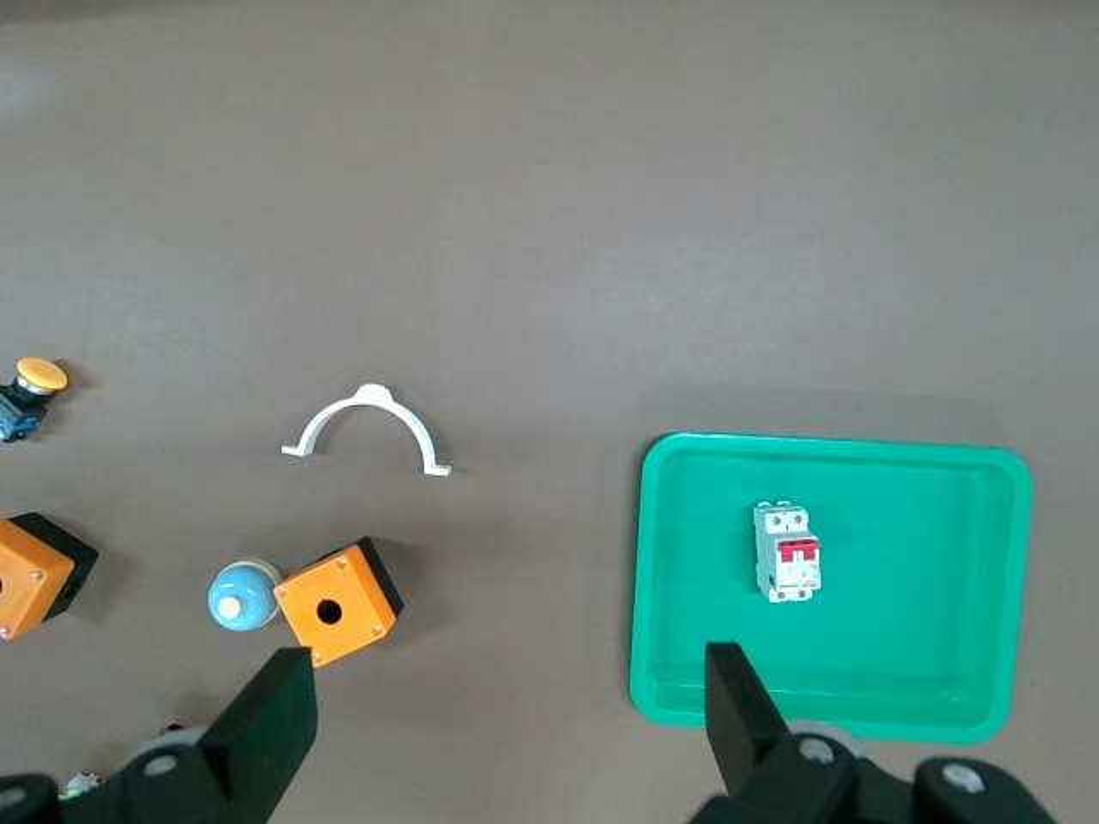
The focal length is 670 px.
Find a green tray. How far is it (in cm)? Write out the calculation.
Pixel: (686, 689)
Edges: (634, 574), (1022, 599)
Size in the image = √((1022 - 634)² + (599 - 574)²) = 389 px
True size ≈ 33.0 cm
Depth = focal length · true size / size in the image = 670 · 33.0 / 389 = 56.8 cm
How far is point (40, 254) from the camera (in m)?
0.608
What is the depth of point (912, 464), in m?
0.586
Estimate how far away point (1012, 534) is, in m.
0.558
